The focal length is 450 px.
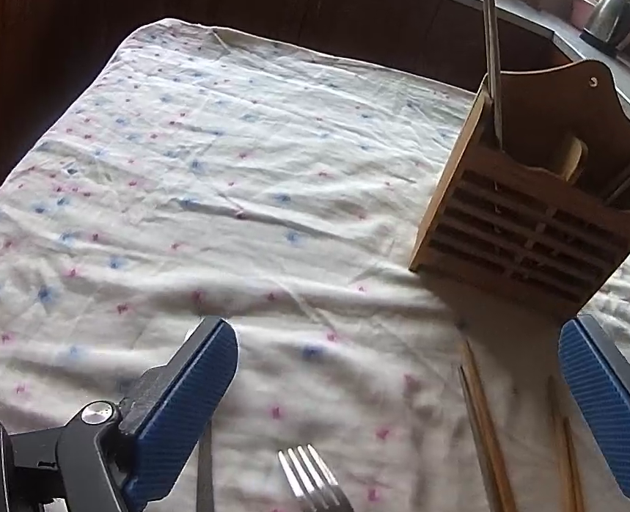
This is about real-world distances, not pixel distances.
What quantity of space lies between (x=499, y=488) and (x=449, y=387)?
73 mm

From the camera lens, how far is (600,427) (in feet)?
0.269

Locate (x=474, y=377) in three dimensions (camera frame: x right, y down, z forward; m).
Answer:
(0.101, 0.082, 0.276)

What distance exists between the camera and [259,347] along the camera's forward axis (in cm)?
26.1

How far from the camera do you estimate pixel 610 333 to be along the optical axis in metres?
0.326

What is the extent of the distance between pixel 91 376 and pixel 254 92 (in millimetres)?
347

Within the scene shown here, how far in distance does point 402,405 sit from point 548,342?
140mm

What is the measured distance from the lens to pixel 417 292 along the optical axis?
32.0cm

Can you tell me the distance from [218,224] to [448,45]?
1120 mm

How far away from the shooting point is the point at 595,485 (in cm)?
22.6

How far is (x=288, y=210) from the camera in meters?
0.348

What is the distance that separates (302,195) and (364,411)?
18.4 centimetres

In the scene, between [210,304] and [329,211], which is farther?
[329,211]

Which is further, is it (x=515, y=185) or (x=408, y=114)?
(x=408, y=114)

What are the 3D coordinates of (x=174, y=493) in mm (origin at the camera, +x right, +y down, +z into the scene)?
(-72, 116, 192)

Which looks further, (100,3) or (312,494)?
(100,3)

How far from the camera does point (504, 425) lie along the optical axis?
254 millimetres

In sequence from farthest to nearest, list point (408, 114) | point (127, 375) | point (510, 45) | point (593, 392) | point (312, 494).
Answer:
point (510, 45) > point (408, 114) > point (127, 375) > point (312, 494) > point (593, 392)

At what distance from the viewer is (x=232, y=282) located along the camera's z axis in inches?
11.35

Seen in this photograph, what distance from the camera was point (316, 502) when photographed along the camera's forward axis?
0.196m

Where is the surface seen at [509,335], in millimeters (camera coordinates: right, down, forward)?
(140, 62, 308)

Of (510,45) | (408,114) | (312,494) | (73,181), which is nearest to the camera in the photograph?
(312,494)

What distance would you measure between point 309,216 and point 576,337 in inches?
10.46
